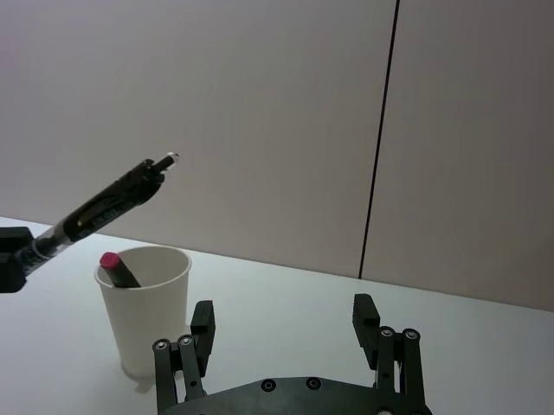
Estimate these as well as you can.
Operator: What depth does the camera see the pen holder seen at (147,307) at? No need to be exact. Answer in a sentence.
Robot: The camera is 30 cm from the pen holder seen at (147,307).
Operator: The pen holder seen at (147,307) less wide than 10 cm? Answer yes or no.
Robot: yes
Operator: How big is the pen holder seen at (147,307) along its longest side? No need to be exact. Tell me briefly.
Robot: About 13 cm, I think.
